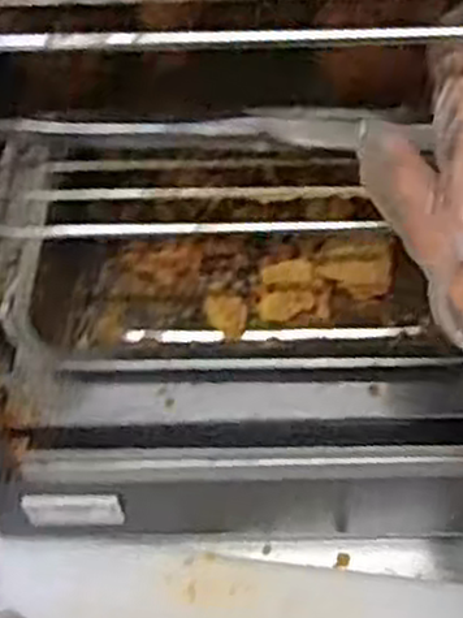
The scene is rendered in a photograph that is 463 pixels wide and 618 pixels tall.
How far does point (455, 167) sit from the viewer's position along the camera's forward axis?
1.288 feet

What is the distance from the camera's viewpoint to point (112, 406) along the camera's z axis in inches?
23.79

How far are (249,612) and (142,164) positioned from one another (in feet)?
0.970

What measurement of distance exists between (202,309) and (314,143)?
14.8cm

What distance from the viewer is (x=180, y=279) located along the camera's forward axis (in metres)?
0.652

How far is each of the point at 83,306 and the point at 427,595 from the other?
0.283 meters

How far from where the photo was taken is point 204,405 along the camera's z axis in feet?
1.966

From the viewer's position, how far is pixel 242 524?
26.67 inches

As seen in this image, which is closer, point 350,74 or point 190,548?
point 350,74

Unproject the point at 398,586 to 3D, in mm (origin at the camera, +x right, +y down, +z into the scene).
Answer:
(107, 177, 621)

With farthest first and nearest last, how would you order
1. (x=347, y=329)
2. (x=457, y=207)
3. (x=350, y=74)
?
(x=347, y=329)
(x=350, y=74)
(x=457, y=207)

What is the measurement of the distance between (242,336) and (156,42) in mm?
255

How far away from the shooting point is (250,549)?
66.9cm

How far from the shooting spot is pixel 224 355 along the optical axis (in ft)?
2.007

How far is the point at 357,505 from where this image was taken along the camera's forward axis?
0.676 m

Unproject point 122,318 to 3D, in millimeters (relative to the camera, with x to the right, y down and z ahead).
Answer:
(-68, 6, 637)

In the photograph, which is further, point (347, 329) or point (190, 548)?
point (190, 548)

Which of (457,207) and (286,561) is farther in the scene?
(286,561)

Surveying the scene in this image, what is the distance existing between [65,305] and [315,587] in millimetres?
242

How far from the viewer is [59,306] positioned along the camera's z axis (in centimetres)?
63.0

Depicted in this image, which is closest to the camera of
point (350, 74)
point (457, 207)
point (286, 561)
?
point (457, 207)

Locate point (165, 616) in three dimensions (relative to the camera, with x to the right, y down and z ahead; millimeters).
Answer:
(-43, 200, 636)

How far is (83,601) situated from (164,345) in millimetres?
181
